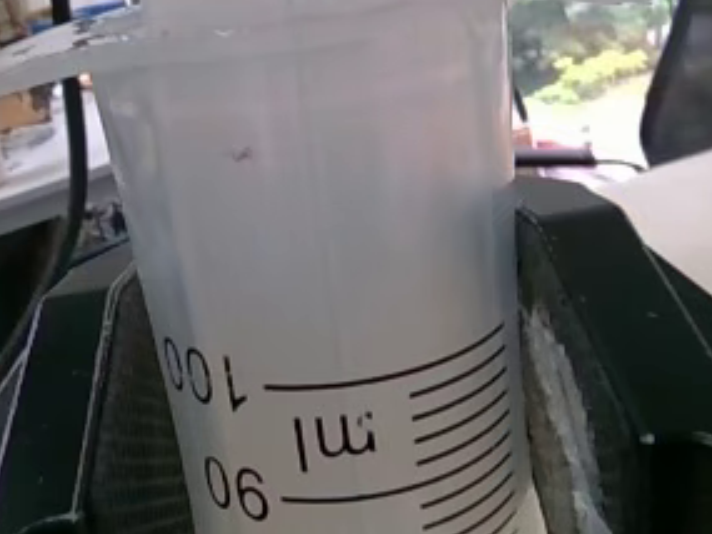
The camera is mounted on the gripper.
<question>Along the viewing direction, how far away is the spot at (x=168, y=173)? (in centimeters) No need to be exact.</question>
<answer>8 centimeters</answer>
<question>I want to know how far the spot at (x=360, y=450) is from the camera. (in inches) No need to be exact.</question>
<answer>3 inches</answer>
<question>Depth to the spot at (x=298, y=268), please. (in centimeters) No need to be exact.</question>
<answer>7 centimeters</answer>
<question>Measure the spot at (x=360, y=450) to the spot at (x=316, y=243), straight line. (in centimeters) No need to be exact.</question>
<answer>2 centimeters</answer>
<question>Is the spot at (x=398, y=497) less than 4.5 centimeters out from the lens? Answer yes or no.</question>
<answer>No</answer>
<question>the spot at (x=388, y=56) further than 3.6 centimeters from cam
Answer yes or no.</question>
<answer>Yes</answer>
